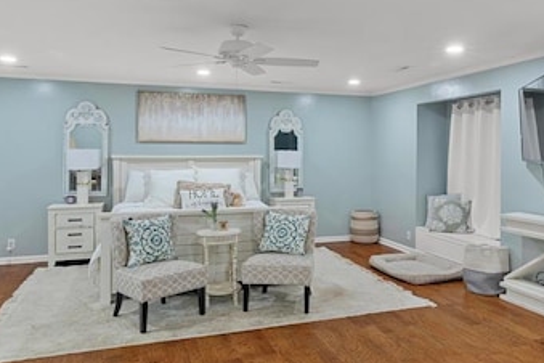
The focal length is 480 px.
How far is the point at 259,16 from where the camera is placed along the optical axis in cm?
359

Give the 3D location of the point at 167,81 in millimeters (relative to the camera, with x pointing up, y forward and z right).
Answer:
(1427, 6821, -1439)

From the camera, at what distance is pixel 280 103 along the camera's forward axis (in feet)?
24.6

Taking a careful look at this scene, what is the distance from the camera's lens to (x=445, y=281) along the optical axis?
17.6ft

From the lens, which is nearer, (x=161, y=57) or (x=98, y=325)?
(x=98, y=325)

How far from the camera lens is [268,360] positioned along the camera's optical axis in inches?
138

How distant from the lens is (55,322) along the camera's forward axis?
437cm

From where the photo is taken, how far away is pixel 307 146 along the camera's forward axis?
25.0ft

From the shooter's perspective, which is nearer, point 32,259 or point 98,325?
point 98,325

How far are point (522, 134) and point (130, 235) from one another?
3.76 metres

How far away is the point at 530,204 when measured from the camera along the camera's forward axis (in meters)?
4.72

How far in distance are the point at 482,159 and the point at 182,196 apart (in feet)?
12.9

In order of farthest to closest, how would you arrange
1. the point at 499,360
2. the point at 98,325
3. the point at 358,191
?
the point at 358,191
the point at 98,325
the point at 499,360

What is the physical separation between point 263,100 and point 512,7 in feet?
15.2

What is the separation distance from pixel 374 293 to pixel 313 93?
12.1 feet

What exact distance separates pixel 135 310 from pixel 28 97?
3.59 meters

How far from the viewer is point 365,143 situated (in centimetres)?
790

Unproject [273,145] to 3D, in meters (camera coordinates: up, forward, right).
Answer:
(0.58, 7.47, 0.05)

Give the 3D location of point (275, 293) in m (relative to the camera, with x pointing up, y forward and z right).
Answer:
(-1.14, 5.04, 0.06)

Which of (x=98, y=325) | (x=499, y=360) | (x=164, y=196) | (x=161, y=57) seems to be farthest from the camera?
(x=164, y=196)

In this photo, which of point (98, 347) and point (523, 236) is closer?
point (98, 347)

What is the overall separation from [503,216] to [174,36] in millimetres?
3688

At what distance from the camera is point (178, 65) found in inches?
221
